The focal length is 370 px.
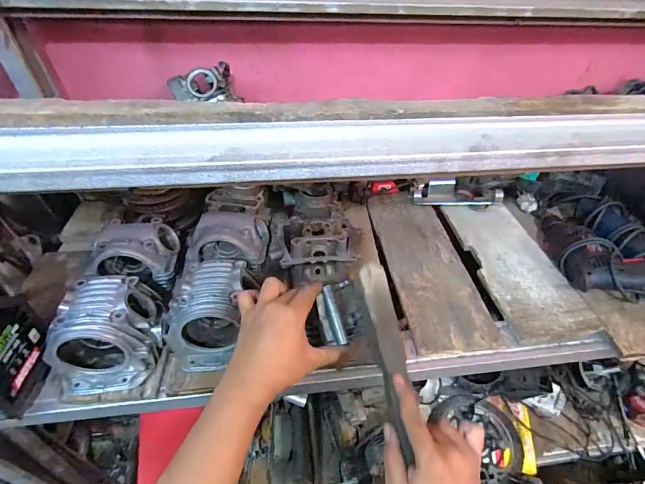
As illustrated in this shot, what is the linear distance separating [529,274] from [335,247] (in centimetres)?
37.0

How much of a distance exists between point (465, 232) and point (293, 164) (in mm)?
591

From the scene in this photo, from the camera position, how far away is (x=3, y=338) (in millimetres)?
473

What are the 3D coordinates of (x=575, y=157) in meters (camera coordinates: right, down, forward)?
(0.207, -0.069, 0.287)

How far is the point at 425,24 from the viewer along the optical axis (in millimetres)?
742

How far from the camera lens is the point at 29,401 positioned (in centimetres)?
52.5

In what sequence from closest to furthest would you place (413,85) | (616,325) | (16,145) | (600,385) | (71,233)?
(16,145) < (616,325) < (71,233) < (413,85) < (600,385)

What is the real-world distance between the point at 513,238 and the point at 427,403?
582mm

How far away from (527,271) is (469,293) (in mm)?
133

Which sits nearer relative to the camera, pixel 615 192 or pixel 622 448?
pixel 615 192

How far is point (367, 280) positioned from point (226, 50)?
24.45 inches

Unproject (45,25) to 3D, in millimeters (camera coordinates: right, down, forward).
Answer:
(-502, -395, 722)

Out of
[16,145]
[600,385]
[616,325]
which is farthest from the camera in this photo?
[600,385]

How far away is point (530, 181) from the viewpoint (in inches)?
33.29

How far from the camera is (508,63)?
2.797 feet

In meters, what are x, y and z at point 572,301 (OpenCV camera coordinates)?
(0.429, 0.101, 0.605)

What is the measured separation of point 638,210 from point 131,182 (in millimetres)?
894

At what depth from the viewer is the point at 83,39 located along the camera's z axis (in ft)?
2.47

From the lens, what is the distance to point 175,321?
51.3 cm

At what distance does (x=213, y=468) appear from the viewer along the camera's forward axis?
0.34 metres

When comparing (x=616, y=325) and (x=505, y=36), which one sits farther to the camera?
(x=505, y=36)

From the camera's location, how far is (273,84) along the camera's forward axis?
0.84m

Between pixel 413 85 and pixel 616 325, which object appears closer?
pixel 616 325
